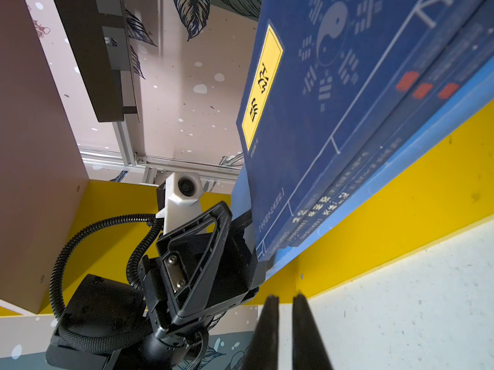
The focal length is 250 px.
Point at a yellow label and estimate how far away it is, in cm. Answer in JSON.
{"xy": [272, 50], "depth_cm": 16.6}
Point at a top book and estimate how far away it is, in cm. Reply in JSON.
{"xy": [365, 8], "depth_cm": 8.7}
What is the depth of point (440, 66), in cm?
7.5
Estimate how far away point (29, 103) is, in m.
0.259
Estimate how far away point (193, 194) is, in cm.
28.2
